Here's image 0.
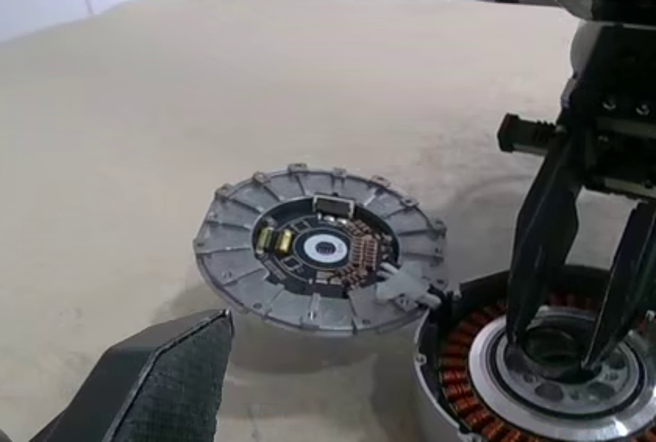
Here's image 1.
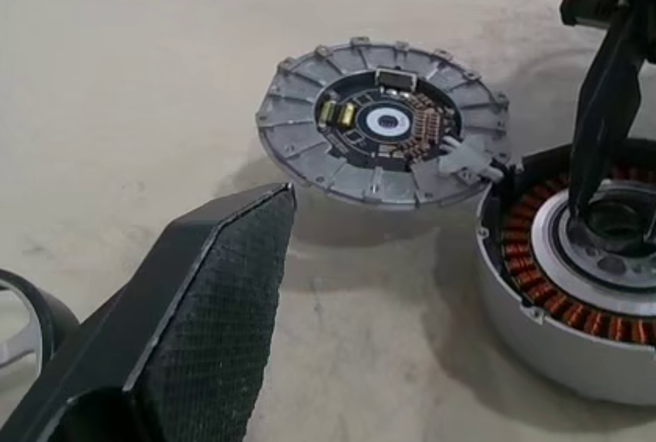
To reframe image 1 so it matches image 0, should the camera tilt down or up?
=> up
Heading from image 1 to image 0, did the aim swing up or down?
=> up
